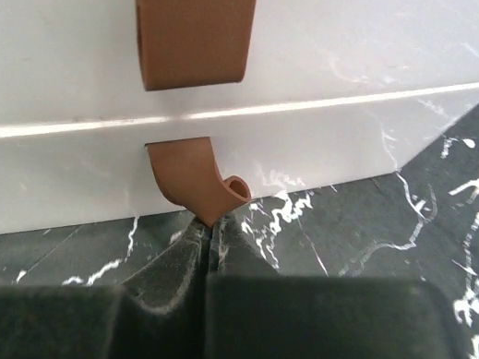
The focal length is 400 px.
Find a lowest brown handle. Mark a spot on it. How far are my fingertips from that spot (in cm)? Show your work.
Where the fingertips would meet: pixel (213, 218), depth ≈ 14.9 cm
Lowest brown handle: pixel (194, 185), depth ≈ 12.5 cm
Ahead = object depth − fingertip depth = 12.5 − 14.9 = -2.4 cm
Right of the fingertips ≈ -0.5 cm
Down from the fingertips ≈ -1.3 cm
Straight-line distance = √(ahead² + right² + down²) = √((-2.4)² + (-0.5)² + (-1.3)²) = 2.8 cm
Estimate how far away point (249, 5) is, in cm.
7.8
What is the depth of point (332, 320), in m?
0.031
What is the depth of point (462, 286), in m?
0.188
